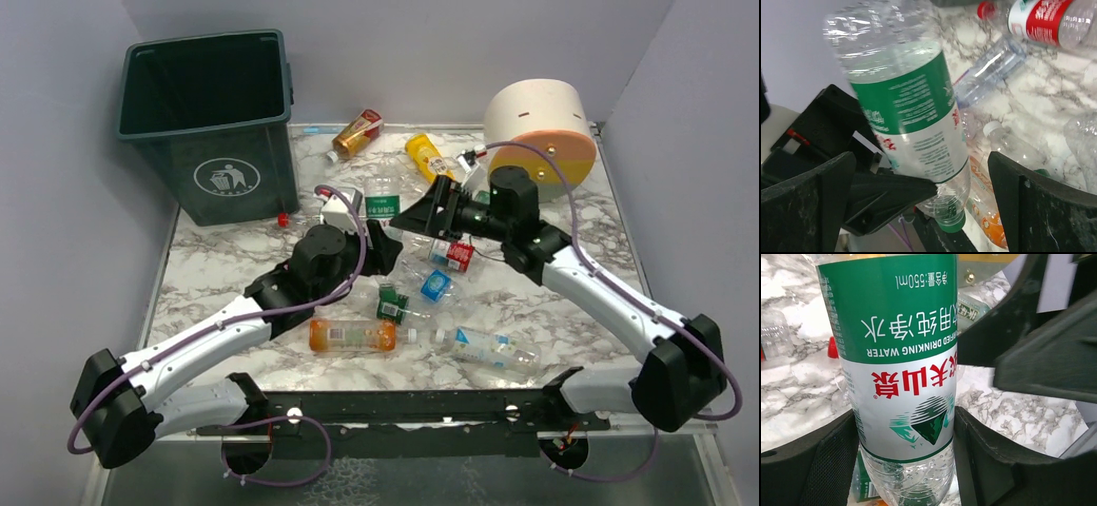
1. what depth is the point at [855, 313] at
Roughly 0.083 metres from the viewpoint.
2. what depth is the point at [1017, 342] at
Roughly 0.190 metres from the viewpoint.
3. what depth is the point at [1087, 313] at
Roughly 0.087 metres from the viewpoint.
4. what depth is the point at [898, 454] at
Roughly 0.113 metres from the viewpoint.
